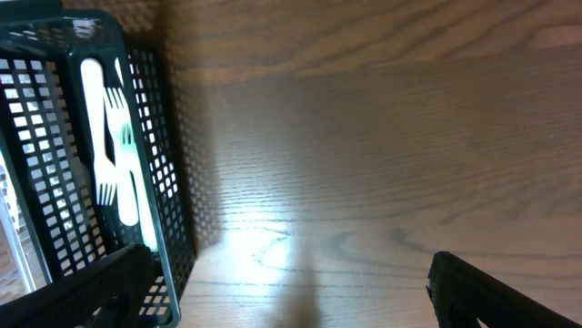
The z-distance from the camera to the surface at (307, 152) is three hundred twenty-three millimetres.
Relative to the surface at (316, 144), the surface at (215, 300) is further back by sixty-seven millimetres.
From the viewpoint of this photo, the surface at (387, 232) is three hundred forty-two millimetres away.
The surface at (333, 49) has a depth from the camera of two hundred ninety-two millimetres.
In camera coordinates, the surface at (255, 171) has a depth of three hundred thirty-three millimetres.
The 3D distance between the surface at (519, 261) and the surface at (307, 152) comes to two hundred seventy-nine millimetres.
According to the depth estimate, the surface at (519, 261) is three hundred forty millimetres from the camera.
